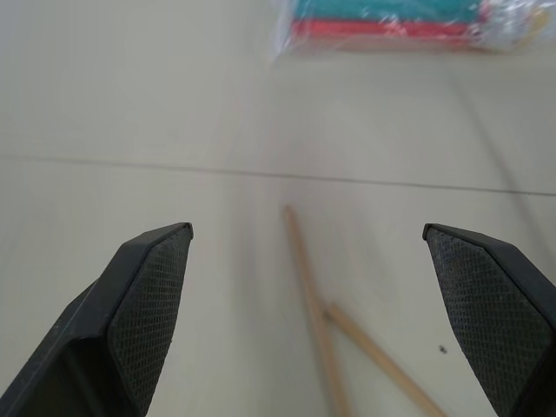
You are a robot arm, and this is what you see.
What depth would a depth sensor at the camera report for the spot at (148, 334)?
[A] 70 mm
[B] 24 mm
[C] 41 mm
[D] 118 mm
[A] 70 mm

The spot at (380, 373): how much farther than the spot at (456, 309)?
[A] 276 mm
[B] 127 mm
[B] 127 mm

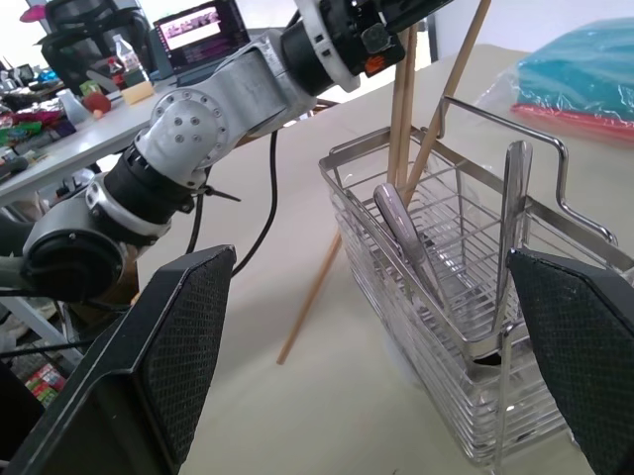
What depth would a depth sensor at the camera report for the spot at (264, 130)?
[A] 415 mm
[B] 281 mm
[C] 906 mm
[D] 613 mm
[B] 281 mm

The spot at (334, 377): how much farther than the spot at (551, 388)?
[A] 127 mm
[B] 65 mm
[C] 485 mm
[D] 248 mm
[D] 248 mm

